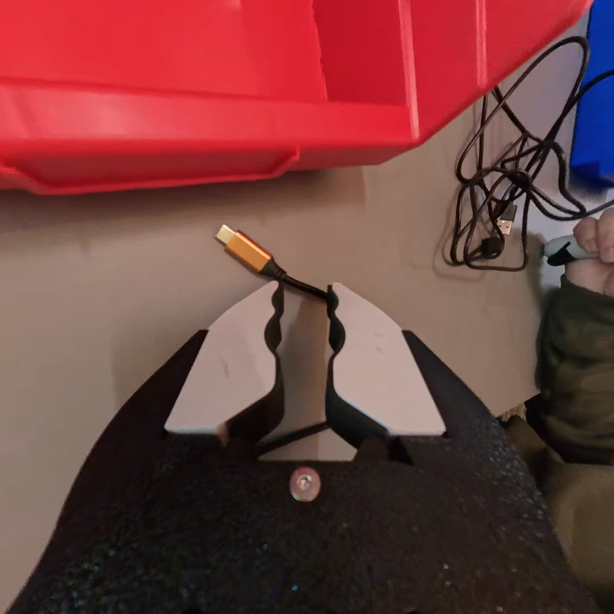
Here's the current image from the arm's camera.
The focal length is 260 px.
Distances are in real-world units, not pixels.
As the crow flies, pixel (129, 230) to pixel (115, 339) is 4.8 cm.
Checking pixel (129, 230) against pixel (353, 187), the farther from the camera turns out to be pixel (353, 187).
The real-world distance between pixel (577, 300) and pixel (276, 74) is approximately 36.2 cm.
